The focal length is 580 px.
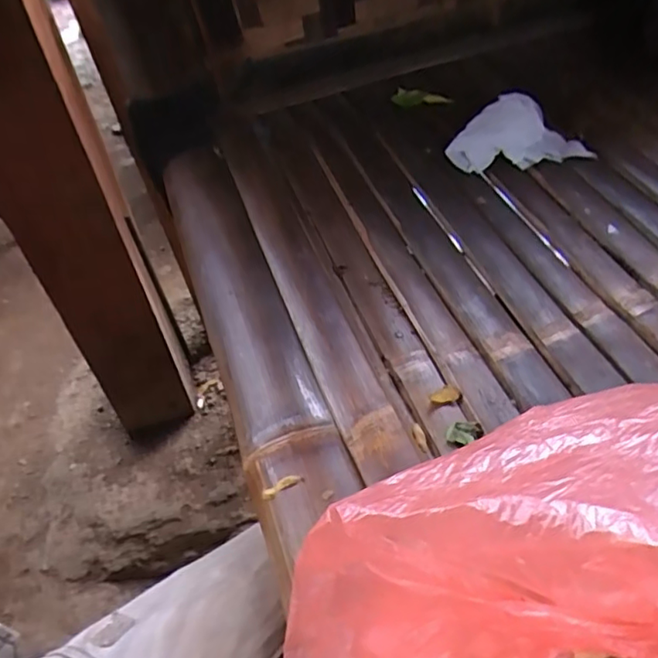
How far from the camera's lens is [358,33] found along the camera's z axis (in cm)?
57.9

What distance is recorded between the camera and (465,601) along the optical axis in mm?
171

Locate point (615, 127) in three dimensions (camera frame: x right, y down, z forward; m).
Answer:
(0.248, -0.174, 0.504)

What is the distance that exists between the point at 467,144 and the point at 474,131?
1.8 cm

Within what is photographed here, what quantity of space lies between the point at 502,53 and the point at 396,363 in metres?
0.41

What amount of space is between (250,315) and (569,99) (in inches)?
14.70

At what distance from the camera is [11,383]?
108.4 cm

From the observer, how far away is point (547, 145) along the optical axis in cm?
47.9

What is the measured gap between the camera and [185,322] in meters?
1.06

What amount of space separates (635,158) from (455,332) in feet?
0.78

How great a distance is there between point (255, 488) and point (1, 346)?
1.00 meters

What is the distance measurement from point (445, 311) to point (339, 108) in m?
0.28

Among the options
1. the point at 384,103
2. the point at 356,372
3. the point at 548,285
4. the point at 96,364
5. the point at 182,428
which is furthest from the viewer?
the point at 182,428

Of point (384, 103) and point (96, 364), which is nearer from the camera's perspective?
point (384, 103)

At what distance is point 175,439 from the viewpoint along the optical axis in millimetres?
951

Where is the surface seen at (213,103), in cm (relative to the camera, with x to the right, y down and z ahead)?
(-11.3, -22.1, 56.6)

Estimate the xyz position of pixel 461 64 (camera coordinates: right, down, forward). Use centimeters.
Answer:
(13.8, -27.6, 60.5)

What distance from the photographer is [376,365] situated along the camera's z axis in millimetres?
362

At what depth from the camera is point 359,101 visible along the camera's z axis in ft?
1.88

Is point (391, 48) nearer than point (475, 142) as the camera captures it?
No

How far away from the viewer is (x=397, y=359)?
36.3cm

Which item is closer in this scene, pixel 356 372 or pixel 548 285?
pixel 356 372

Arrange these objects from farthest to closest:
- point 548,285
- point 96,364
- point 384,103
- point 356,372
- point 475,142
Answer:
point 96,364
point 384,103
point 475,142
point 548,285
point 356,372
